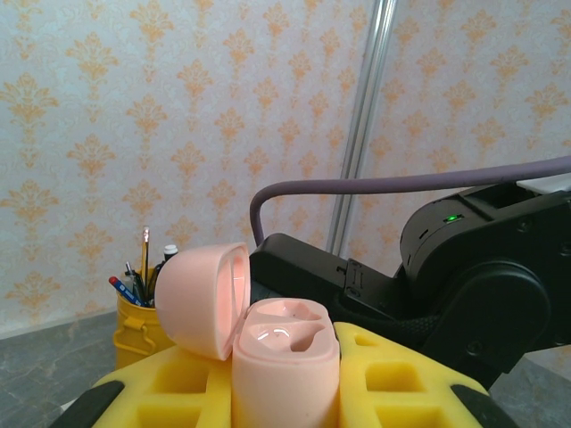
From the lens, the point at (468, 345) is about 134 millimeters away.
In terms of distance to the camera, between the point at (533, 375) and the point at (278, 368) the larger belongs to the point at (533, 375).
The nearer to the camera, of the point at (263, 60) and the point at (14, 370), is the point at (14, 370).
In camera coordinates, the point at (542, 222) has a depth of 128 millimeters.
By my estimate, the point at (188, 97) is 537 millimeters from the camera.
